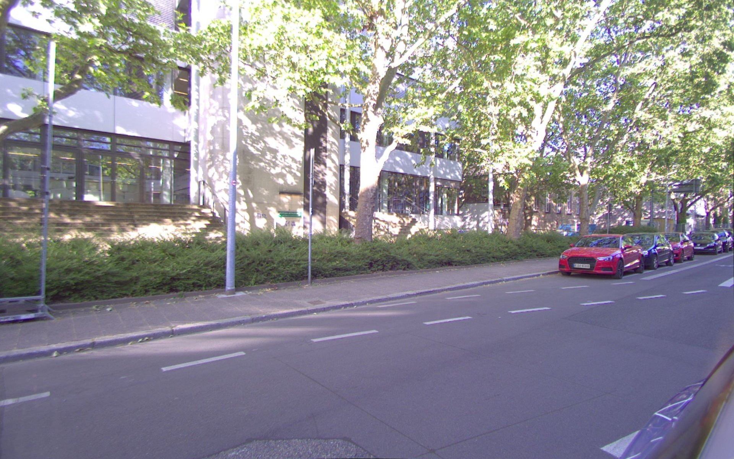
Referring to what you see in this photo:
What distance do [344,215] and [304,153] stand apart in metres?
4.16

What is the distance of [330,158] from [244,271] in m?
11.6

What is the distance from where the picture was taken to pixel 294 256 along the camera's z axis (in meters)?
9.59

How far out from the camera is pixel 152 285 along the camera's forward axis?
24.1 feet

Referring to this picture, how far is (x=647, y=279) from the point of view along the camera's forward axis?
11475 mm

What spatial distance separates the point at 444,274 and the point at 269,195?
9.34m

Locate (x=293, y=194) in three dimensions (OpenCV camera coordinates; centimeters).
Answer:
(-329, -143, 1817)

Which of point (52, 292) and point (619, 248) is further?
point (619, 248)

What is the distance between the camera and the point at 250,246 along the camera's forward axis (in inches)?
395

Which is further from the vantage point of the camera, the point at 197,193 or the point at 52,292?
the point at 197,193

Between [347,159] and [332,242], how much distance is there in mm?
11261

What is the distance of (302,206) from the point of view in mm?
18478

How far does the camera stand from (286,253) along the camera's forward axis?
9693 millimetres

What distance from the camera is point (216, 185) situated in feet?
54.3

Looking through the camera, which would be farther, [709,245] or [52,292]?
[709,245]

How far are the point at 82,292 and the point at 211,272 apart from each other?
2203 millimetres

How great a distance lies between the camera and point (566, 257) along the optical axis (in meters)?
12.7

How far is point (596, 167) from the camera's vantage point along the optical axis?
2396 cm

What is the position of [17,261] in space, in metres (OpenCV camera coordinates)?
(-6.11, 0.61, 6.72)

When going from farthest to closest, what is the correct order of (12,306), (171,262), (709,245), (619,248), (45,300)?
1. (709,245)
2. (619,248)
3. (171,262)
4. (45,300)
5. (12,306)

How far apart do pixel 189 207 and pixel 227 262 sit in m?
8.74

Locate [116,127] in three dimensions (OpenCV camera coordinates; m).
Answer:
(-11.45, -4.36, 17.65)

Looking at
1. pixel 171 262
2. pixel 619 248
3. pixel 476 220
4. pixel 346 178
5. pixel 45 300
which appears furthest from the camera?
pixel 476 220
